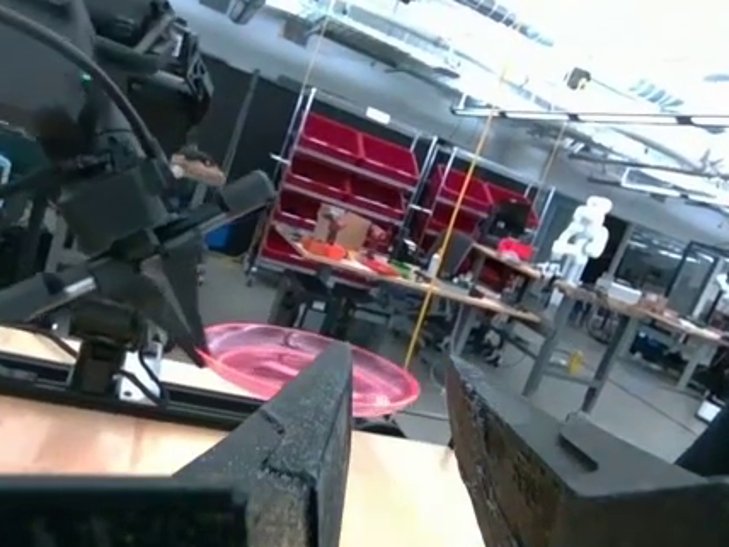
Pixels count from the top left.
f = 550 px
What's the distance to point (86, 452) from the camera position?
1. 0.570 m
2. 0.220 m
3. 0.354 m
1.
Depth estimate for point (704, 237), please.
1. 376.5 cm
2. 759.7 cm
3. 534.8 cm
3.
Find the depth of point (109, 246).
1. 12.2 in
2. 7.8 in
1.
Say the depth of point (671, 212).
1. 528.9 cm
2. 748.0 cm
1.
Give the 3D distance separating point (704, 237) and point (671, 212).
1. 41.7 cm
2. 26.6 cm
1.
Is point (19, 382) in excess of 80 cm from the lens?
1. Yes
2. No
2.
